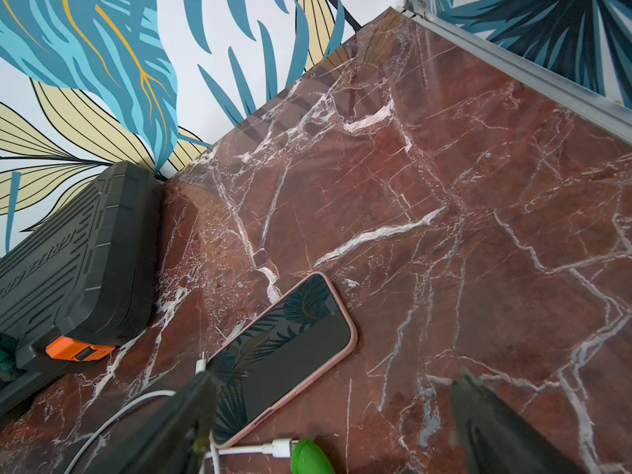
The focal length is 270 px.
- camera to pixel 102,358 longer than camera to pixel 472,119? (Y/N)
- Y.
- how far away is pixel 123,81 from the camera in this shot
Reply in plain English.
- That's 0.42 metres.
- how far is it pixel 123,81 to pixel 476,382
Reply in plain English.
- Best guess: 0.56 metres.
- For this image, determine the depth of pixel 47,349. Reply in plain English.
- Its depth is about 0.31 metres.
- What's the depth of pixel 476,382 in this frame? Reply in plain English.
- 0.17 metres or so.
- Which is further off, pixel 364,415 or pixel 336,61? Reply in plain English.
- Pixel 336,61 is the farther one.
- What is the true 3D distance from pixel 336,61 to pixel 102,358? Reply in plain English.
- About 0.52 metres.
- How far does pixel 472,119 sit from pixel 47,349? Reply in plain English.
- I get 0.51 metres.
